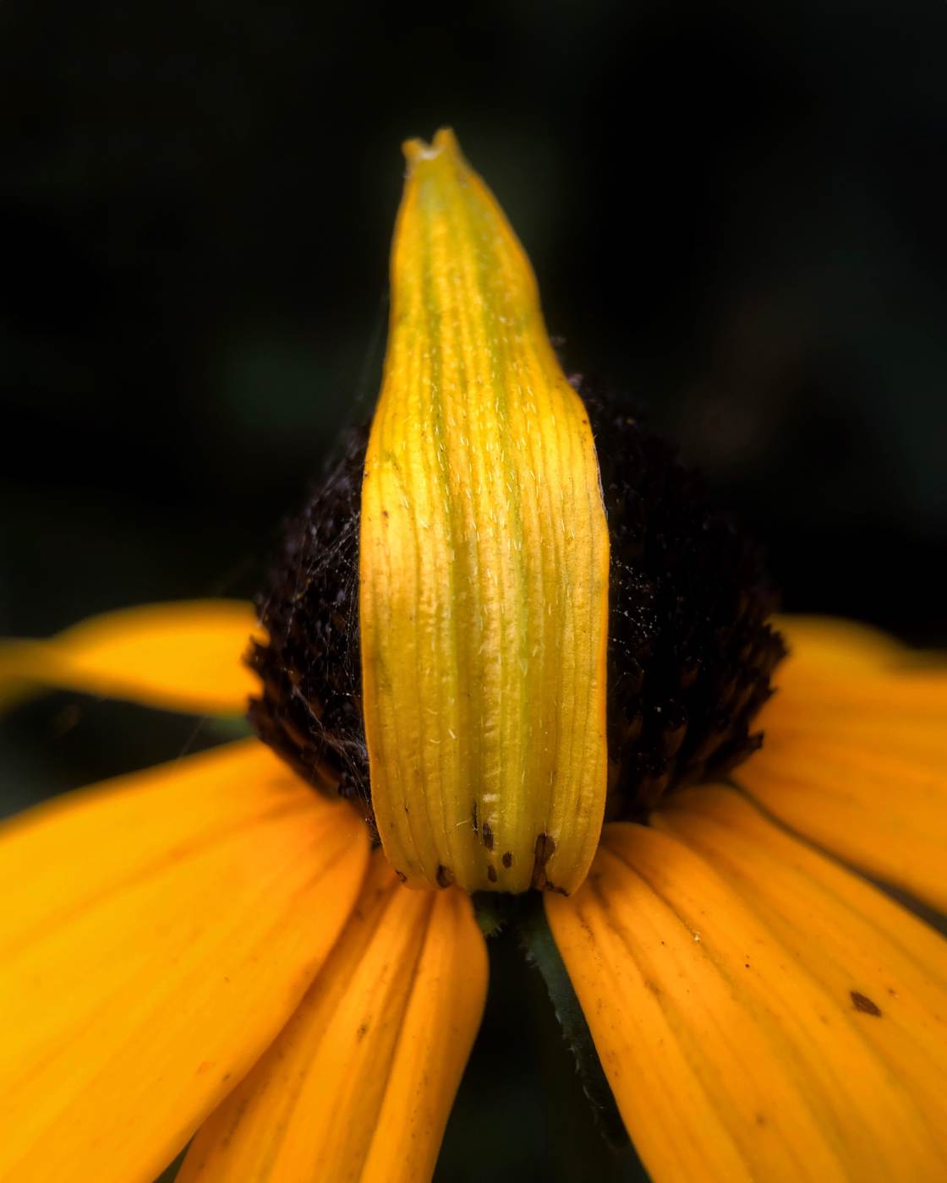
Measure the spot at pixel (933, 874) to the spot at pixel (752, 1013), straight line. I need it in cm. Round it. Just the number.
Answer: 1
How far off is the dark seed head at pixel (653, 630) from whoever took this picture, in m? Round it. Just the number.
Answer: 0.06
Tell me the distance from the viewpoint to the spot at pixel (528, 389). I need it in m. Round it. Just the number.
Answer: 0.05
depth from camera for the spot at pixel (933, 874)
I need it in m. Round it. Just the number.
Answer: 0.06
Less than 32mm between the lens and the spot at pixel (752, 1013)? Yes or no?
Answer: No
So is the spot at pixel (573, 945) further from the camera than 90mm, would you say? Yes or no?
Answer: No
